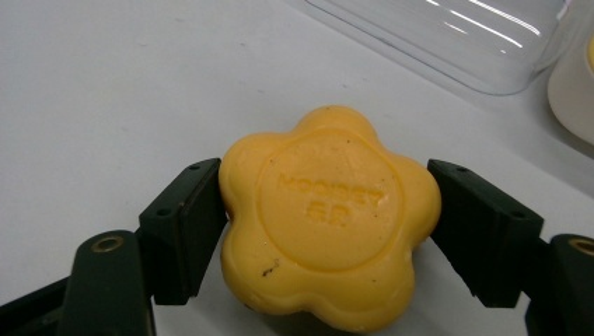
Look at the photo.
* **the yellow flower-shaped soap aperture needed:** 5.0 centimetres
